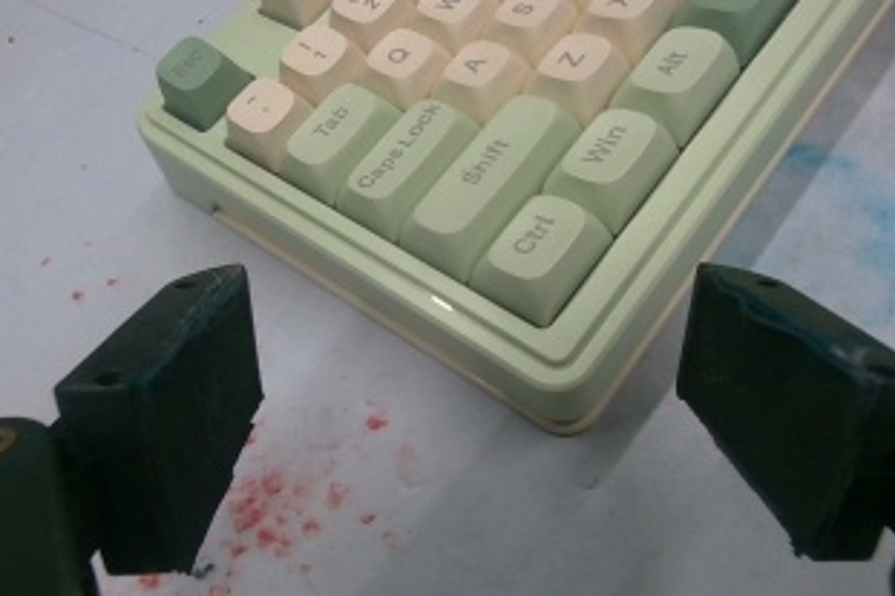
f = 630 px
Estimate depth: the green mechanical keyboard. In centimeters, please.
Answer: It's about 12.2cm away.
